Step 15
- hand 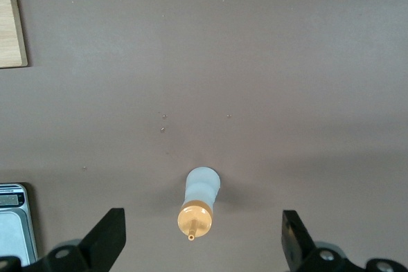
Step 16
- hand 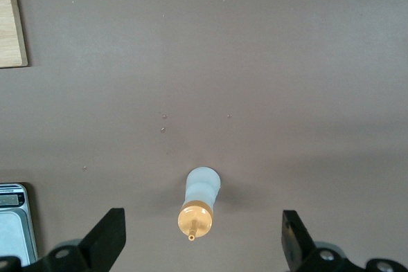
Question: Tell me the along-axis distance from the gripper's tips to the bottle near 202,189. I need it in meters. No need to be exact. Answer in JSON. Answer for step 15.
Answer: {"estimate_m": 0.30}

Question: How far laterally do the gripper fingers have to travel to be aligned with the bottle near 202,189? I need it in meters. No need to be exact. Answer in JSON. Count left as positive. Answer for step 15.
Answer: {"left_m": 0.02}

